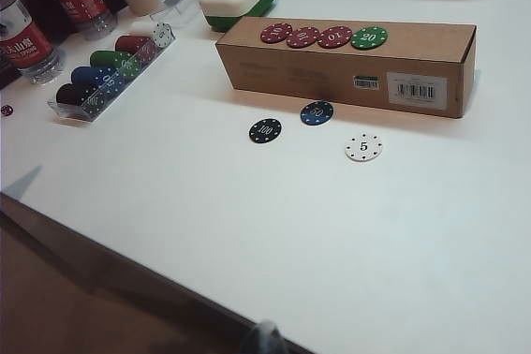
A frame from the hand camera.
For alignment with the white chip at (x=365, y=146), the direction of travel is right.
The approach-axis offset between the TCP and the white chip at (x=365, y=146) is 32 centimeters.
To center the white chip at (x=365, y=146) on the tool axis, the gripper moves 6 centimeters right and 13 centimeters down.
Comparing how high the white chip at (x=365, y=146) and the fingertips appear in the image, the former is higher.
